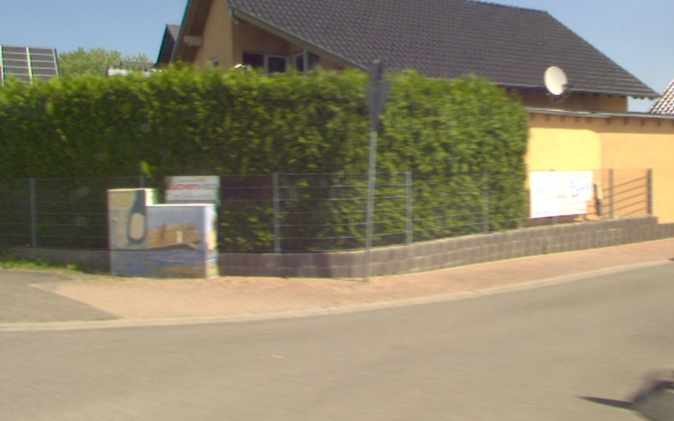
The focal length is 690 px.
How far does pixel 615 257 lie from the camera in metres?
15.2

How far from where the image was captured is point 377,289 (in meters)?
10.2

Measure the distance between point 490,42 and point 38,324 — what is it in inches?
755

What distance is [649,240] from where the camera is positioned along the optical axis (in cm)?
1765

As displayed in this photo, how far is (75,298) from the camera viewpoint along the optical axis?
955 cm

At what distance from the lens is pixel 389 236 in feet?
38.7

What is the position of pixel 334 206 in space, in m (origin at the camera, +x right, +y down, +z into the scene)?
(-0.03, -0.06, 11.27)

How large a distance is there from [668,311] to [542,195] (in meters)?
7.05

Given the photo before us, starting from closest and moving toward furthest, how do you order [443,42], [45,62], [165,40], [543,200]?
1. [543,200]
2. [443,42]
3. [165,40]
4. [45,62]

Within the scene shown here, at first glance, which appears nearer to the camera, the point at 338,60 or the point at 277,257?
the point at 277,257

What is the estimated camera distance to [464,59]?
21.5m

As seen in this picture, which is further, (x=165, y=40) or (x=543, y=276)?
(x=165, y=40)

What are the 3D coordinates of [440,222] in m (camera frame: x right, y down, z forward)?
(1.94, 0.21, 12.73)

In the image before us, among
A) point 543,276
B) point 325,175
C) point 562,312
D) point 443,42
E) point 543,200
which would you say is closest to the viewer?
point 562,312

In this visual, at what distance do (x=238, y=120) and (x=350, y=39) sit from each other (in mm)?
9560

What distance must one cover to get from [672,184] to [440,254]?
9.64 m

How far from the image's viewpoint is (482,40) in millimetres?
23679

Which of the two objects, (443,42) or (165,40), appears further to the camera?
(165,40)

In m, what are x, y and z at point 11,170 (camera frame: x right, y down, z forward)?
(-6.11, -0.73, 13.52)

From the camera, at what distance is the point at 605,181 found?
1709 cm

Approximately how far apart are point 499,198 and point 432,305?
18.5 feet

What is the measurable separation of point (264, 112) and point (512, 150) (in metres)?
5.63

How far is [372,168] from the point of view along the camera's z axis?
35.1 feet
